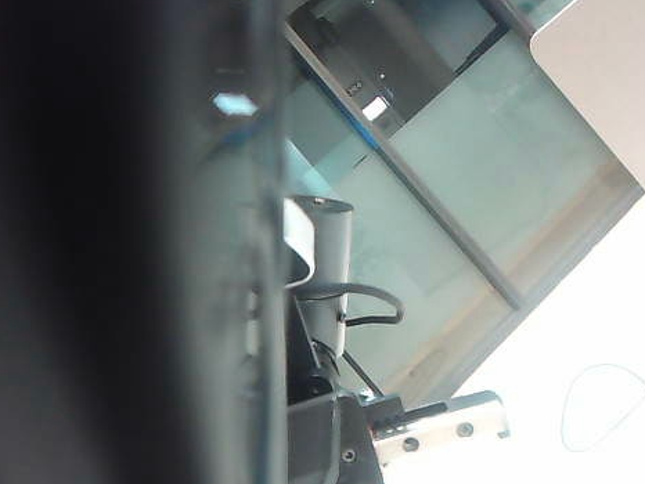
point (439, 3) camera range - 3.49 meters.
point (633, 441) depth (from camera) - 0.59 meters.
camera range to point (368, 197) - 3.35 meters.
